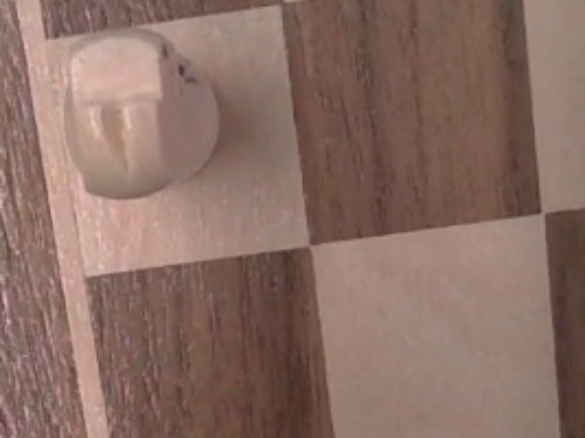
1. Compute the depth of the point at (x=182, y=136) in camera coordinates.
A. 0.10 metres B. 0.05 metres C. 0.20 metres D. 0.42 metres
A.
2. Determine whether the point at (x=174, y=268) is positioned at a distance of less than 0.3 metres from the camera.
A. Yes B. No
A.
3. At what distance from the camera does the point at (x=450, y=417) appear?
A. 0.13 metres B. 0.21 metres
A.
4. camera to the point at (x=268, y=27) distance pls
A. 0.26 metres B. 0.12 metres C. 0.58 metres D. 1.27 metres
B.
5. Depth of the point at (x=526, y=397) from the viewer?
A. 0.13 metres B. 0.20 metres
A.
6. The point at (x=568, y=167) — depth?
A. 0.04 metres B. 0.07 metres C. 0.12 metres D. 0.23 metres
C.
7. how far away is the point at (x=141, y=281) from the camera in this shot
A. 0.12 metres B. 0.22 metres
A.
